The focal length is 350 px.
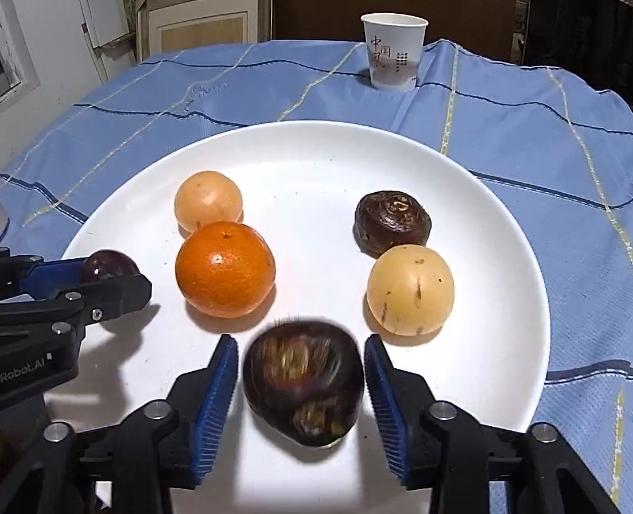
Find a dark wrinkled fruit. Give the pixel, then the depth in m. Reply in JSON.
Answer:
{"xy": [303, 381], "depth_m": 0.106}

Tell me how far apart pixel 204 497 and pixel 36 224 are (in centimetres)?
27.5

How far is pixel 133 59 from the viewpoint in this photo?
4.175 feet

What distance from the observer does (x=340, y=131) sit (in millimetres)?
236

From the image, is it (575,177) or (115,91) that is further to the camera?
(115,91)

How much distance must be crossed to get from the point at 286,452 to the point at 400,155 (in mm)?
186

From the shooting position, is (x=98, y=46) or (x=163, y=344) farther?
(x=98, y=46)

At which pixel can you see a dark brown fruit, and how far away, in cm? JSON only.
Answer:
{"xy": [391, 222], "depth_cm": 18.4}

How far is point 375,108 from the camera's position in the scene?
338 millimetres

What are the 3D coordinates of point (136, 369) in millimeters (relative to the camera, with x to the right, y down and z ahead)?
(-91, 57, 156)

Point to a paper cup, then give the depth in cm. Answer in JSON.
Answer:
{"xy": [393, 50], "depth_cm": 32.0}

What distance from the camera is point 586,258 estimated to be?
0.19 meters

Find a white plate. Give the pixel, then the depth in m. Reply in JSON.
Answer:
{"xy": [500, 219], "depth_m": 0.176}

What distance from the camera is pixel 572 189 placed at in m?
0.24

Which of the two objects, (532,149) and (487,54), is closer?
(532,149)

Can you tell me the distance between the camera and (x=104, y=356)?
0.15 metres

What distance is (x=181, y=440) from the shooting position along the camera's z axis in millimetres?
66

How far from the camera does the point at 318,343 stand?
0.377ft

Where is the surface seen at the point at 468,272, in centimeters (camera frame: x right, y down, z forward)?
(8.1, 0.8, 17.8)

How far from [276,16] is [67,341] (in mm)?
1318

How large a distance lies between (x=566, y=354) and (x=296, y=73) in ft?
1.35
